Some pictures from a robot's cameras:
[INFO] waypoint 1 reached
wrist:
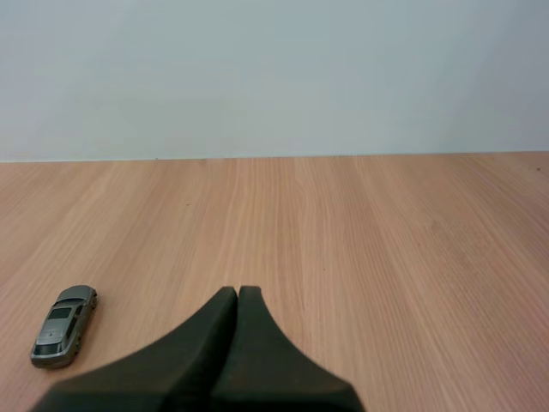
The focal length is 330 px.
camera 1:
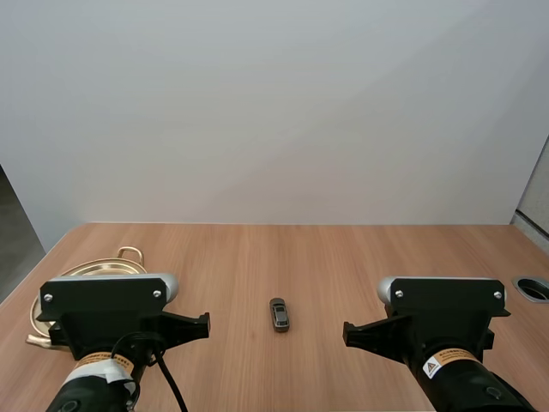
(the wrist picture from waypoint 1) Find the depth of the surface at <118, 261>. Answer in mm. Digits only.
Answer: 315
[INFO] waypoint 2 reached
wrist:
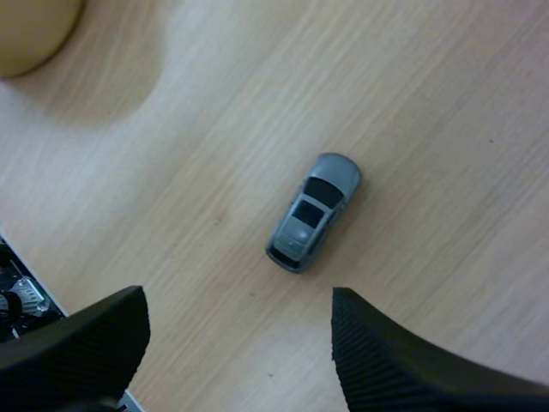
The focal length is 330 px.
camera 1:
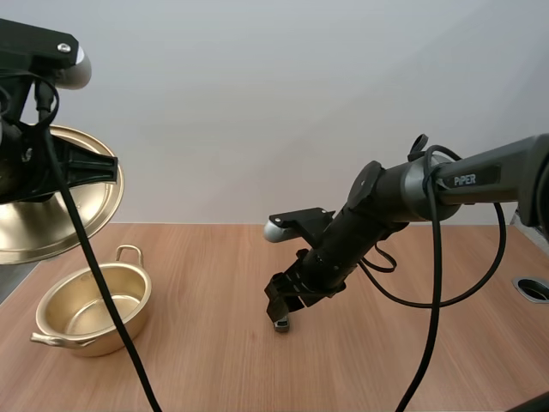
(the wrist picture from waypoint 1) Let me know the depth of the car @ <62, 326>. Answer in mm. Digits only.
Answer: 231
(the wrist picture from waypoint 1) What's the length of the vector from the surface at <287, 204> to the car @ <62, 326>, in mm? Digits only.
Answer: 242
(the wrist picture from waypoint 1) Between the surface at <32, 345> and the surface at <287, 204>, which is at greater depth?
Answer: surface at <287, 204>
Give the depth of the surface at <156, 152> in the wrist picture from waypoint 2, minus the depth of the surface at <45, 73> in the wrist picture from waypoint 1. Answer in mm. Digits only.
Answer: -200
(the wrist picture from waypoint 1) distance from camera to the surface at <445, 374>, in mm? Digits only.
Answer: 219
